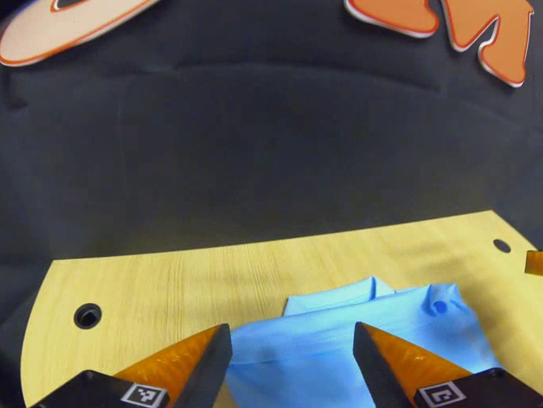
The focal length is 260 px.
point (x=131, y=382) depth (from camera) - 7 cm.
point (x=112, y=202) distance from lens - 30 cm.
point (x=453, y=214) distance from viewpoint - 51 cm.
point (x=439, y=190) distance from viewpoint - 42 cm.
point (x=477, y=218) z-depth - 53 cm.
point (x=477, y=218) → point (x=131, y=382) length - 77 cm.
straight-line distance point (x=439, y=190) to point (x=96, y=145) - 56 cm.
